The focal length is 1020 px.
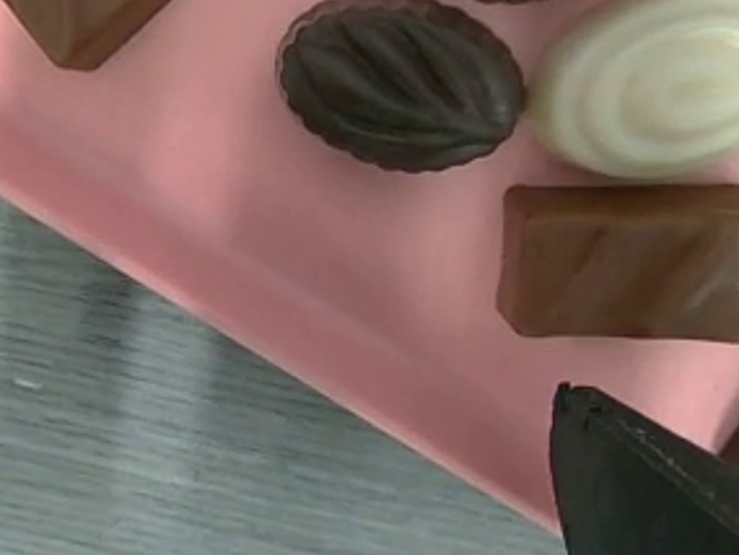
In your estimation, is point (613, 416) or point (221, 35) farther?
point (221, 35)

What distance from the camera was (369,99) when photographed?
0.139m

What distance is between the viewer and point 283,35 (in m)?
0.149

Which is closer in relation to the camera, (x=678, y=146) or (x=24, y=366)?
(x=678, y=146)

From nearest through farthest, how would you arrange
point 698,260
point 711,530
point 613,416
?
point 711,530 < point 613,416 < point 698,260

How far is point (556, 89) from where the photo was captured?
144 mm

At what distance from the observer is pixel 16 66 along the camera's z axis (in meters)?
0.151

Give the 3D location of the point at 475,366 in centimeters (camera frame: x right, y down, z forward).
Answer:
(1.7, 1.4, 16.3)

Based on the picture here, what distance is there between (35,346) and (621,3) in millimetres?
105

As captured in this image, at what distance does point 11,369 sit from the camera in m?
0.166

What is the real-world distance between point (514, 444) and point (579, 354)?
1.7 centimetres

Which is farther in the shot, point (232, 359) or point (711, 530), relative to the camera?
point (232, 359)

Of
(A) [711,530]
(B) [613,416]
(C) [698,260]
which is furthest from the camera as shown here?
(C) [698,260]

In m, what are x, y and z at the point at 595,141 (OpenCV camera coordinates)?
(0.031, -0.019, 0.143)

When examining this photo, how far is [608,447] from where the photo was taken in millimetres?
126

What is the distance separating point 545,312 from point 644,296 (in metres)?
0.014

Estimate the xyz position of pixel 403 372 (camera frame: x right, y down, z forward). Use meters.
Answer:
(0.005, 0.015, 0.162)

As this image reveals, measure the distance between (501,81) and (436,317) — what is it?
0.039m

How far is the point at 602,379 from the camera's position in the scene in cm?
16.3

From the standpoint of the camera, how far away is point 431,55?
139 millimetres

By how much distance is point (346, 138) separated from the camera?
0.142 meters

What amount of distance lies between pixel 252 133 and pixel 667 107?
59 mm
